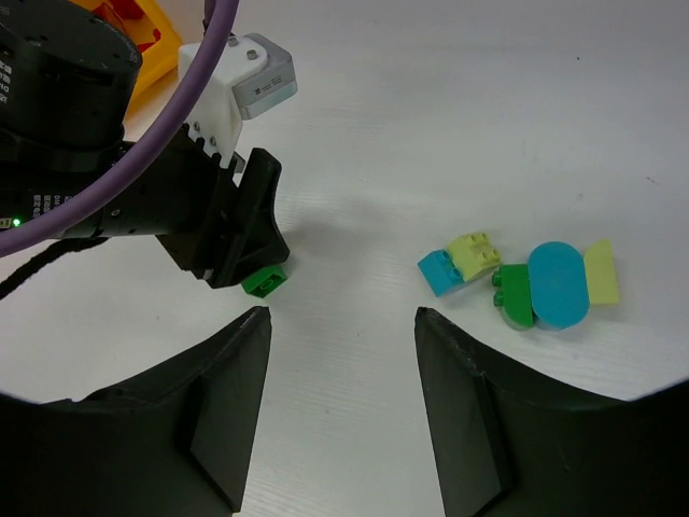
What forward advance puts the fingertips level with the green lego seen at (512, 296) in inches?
approximately 3.9 inches

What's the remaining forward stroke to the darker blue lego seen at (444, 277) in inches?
approximately 4.7 inches

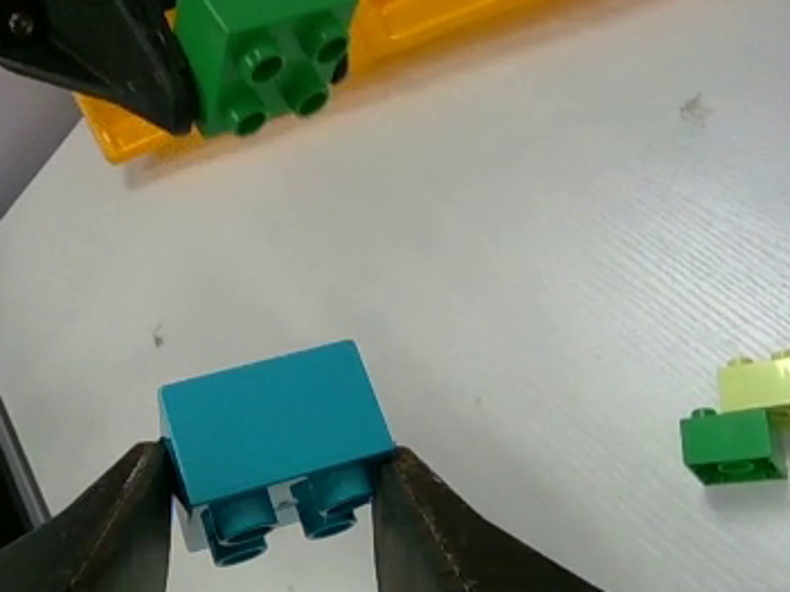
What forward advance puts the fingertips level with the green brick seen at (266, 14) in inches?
approximately 3.2 inches

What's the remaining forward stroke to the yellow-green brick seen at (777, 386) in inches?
approximately 4.9 inches

